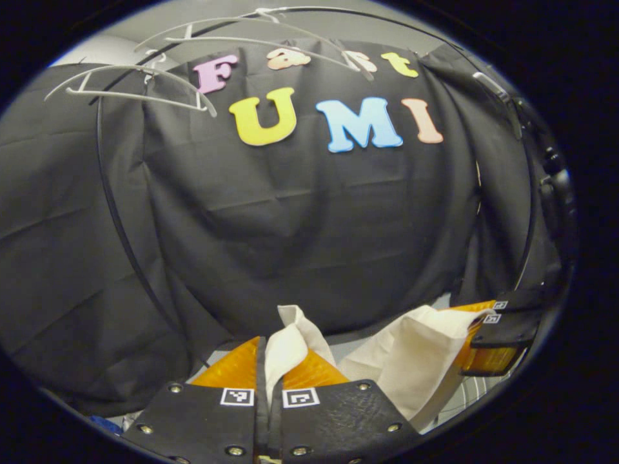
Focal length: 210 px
quick check: the point at (x=307, y=223) or the point at (x=304, y=372) closer to cam? Answer: The point at (x=304, y=372).
Along the viewing direction, how far away is the point at (x=189, y=376)? Answer: 0.780 m.
Looking at this photo, what's the depth of the point at (x=325, y=176)? Answer: 0.790 m.
Give me the range from the camera to the point at (x=286, y=102). Answer: 0.731 m.
Is the point at (x=285, y=255) more than 1 m from where the picture was taken? Answer: Nope.
Report the depth value at the point at (x=377, y=98). Answer: 0.708 m.
